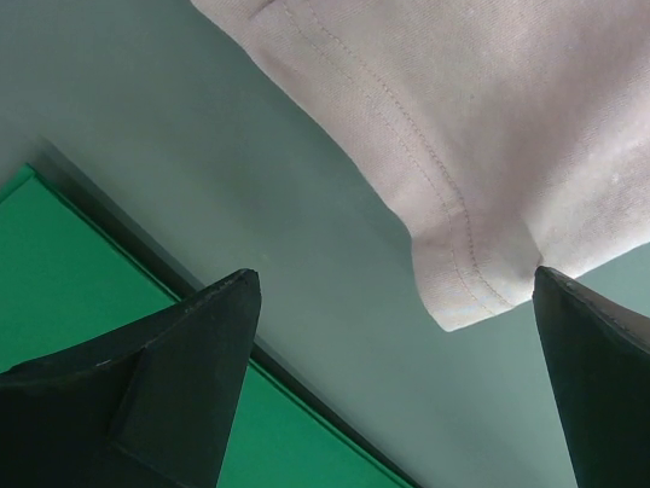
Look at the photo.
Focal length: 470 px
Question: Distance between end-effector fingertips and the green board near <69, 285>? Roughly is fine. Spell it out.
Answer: fifteen centimetres

